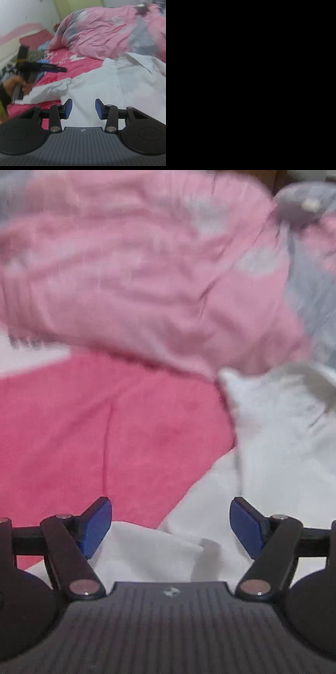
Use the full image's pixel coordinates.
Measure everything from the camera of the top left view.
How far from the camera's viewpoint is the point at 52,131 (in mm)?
53

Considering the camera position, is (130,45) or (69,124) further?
(130,45)

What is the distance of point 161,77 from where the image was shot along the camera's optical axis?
206 mm

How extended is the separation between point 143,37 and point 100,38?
0.261 metres

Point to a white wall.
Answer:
(11,15)

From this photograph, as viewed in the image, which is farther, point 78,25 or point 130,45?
point 78,25

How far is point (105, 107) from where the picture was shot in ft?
0.318

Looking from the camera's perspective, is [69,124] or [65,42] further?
[65,42]

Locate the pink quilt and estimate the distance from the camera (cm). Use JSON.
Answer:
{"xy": [113, 30], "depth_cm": 49.6}

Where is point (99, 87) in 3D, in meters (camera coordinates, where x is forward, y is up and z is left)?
(0.317, -0.014, -0.055)

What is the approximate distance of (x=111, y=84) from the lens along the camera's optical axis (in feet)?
1.016

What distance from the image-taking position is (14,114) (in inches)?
13.05

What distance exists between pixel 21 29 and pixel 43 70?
1.530 m

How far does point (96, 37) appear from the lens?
547mm

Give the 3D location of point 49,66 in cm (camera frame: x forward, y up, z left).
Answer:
(28.0, 4.9, 10.5)

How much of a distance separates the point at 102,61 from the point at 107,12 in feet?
1.601

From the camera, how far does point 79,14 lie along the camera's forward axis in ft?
2.247

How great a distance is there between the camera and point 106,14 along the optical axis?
23.45 inches

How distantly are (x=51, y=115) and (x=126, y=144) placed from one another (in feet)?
0.205
